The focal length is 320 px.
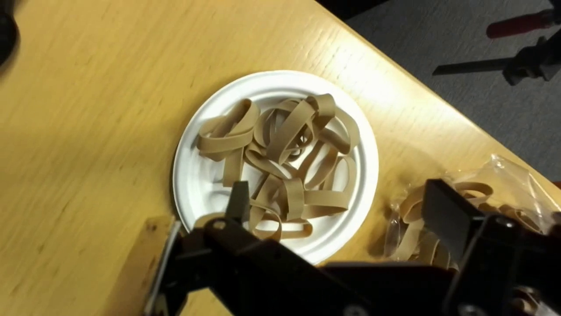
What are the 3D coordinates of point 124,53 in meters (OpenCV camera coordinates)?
(-0.115, -0.077, 0.235)

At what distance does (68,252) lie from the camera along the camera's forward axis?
25.5 centimetres

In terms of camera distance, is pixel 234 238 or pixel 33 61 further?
pixel 33 61

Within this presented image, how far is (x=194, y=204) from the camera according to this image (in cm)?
26.1

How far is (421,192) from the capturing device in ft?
0.961

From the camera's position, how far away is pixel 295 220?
0.922ft

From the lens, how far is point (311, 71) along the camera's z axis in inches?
10.54

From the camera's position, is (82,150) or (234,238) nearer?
(234,238)

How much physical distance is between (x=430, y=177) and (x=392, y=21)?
87.8 cm

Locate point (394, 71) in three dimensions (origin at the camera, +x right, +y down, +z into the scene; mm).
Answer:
(100, -77, 284)

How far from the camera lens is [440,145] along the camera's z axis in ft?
1.017

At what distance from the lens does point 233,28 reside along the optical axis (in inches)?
9.78

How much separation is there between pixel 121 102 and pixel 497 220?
0.243 metres

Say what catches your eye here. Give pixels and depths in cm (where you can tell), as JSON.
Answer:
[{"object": "clear plastic bag", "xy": [517, 189]}, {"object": "dark spoon", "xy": [6, 34]}, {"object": "round white plate", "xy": [183, 175], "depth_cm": 25.6}]

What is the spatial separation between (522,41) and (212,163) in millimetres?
1336

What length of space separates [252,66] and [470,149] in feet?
0.751

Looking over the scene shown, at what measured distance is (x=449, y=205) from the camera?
13.9cm
